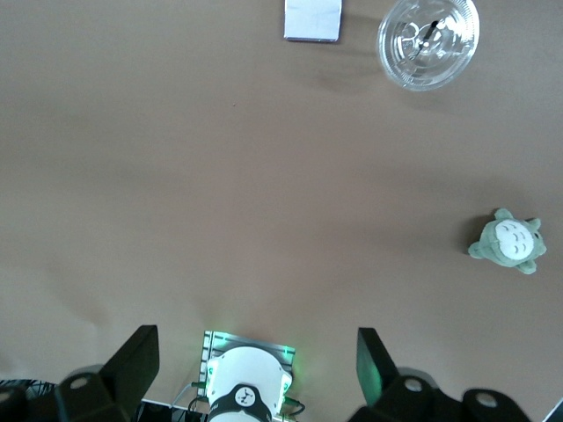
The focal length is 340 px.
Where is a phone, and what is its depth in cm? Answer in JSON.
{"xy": [312, 18], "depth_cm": 45.4}
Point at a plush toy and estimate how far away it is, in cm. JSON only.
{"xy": [508, 242], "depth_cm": 51.3}
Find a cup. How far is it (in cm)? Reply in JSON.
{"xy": [428, 40], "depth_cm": 34.3}
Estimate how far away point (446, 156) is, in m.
0.529
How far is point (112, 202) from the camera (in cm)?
60.9
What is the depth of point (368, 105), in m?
0.509
